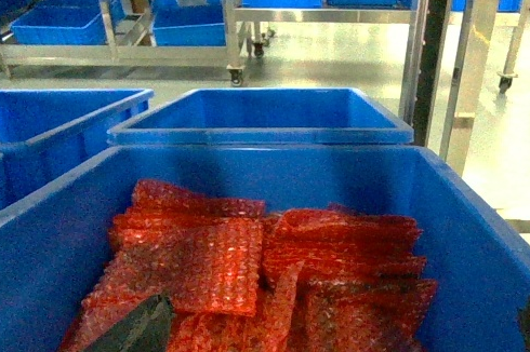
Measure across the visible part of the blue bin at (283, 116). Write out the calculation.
True span ≈ 34.4 cm
Endpoints: (138, 116), (395, 116)
Span in pixels = 395 - 138 = 257 px
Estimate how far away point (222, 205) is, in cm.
45.0
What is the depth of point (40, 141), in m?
0.502
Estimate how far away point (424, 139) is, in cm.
75.9
